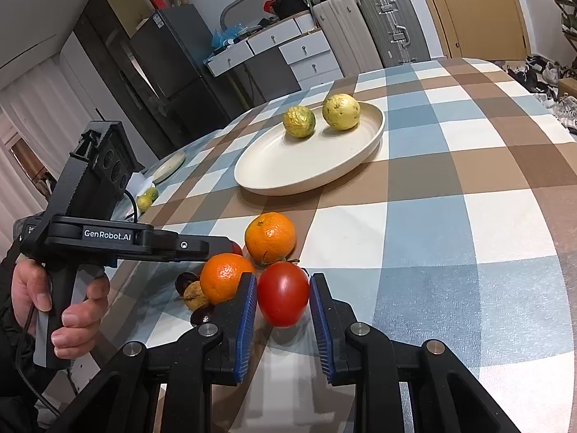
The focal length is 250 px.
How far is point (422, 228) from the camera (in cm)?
16.2
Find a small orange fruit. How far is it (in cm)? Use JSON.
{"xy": [223, 270], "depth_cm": 17.2}
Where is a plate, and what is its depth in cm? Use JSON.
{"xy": [280, 165], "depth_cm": 32.8}
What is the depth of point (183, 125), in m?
2.38
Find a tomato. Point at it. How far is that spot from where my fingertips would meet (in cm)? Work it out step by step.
Where the fingertips would meet: at (283, 290), depth ≈ 12.9 cm
Tomato: at (282, 287), depth ≈ 11.8 cm
Forward = object depth - fingertip depth = 11.8 - 12.9 = -1.1 cm
Right of the fingertips ≈ -0.1 cm
Down from the fingertips ≈ -0.4 cm
Total distance = sqrt(forward^2 + right^2 + down^2) = sqrt((-1.1)^2 + (-0.1)^2 + (-0.4)^2) = 1.2 cm
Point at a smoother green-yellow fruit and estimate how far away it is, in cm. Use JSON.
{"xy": [342, 107], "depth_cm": 28.3}
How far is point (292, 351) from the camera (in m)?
0.14
